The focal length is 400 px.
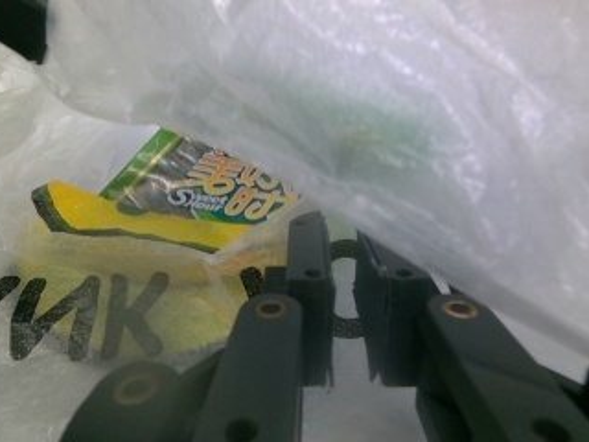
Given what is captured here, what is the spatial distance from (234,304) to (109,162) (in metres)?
0.121

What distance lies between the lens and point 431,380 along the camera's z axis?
0.066 metres

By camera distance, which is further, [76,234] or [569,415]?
[76,234]

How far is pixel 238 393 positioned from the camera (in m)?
0.051

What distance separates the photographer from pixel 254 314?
2.65 inches

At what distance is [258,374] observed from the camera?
54 mm

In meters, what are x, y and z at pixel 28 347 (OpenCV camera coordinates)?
(-0.088, 0.042, 0.134)

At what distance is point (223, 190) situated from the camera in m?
0.167

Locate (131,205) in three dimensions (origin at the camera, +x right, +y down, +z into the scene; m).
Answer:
(-0.065, -0.006, 0.162)

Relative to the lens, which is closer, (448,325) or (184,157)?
(448,325)

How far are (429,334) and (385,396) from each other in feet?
0.262

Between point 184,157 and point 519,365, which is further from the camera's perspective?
point 184,157

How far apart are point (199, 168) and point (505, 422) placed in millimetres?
149

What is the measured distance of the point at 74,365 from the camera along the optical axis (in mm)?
127

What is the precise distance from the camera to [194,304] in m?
0.131

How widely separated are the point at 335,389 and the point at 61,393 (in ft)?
0.287

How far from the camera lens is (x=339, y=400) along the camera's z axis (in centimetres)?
13.4

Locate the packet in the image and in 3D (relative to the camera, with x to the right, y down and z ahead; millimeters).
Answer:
[194,207], at (-41, -6, 164)
